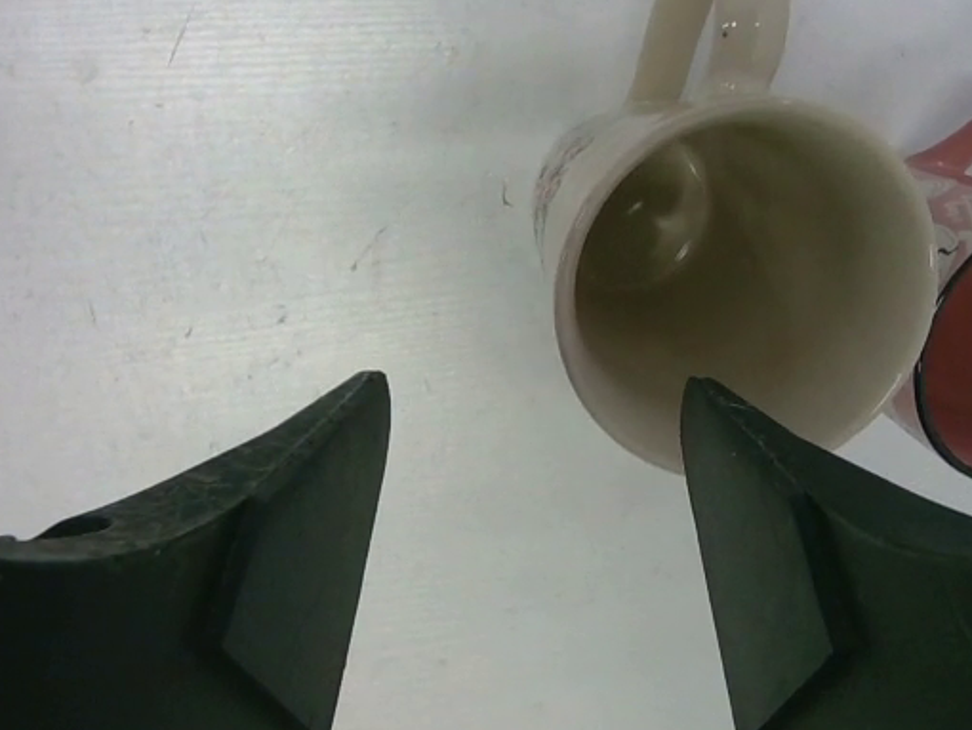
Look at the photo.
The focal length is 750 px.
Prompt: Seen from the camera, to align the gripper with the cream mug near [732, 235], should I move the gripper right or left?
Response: Right

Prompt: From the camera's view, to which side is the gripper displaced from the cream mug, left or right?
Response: Left

